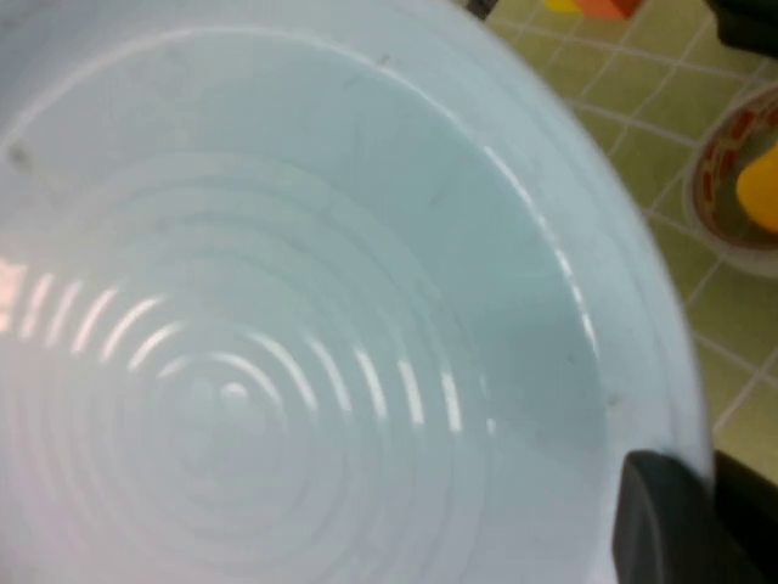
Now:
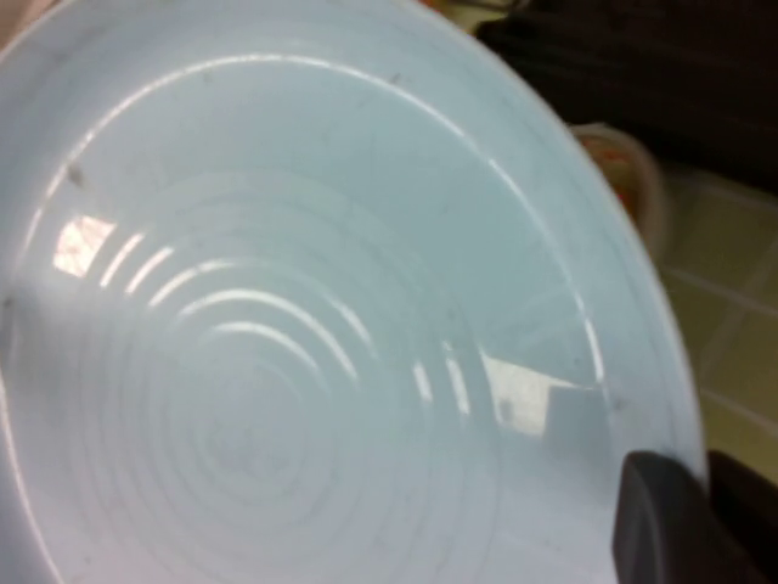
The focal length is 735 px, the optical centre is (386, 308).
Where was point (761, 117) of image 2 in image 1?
out of view
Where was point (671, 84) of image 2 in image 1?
out of view
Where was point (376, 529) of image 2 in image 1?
hidden
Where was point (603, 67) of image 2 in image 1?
out of view
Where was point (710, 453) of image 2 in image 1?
on the gripper
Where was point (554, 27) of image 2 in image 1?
out of view
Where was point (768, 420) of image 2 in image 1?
out of view
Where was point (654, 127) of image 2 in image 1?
out of view
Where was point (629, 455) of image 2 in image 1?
on the gripper
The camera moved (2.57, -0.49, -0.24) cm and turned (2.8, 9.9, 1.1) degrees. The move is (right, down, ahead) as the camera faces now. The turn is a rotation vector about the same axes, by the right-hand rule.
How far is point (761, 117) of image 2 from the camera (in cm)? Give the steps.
In image 1: out of view, so can't triangulate
Depth ~ 30.0 cm
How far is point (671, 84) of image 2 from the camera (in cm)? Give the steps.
In image 1: out of view, so can't triangulate
Depth ~ 32.8 cm
